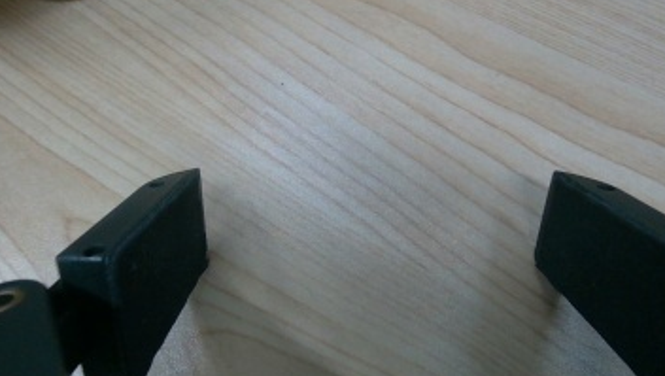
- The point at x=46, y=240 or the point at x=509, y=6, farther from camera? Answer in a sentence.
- Between the point at x=46, y=240 and the point at x=509, y=6, the more distant from the lens is the point at x=509, y=6.
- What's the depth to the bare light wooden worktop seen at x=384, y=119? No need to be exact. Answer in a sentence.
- The camera sees the bare light wooden worktop seen at x=384, y=119 at a depth of 5 inches.
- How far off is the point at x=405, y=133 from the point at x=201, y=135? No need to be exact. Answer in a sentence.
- The segment joining the point at x=201, y=135 and the point at x=405, y=133 has a length of 2 inches.
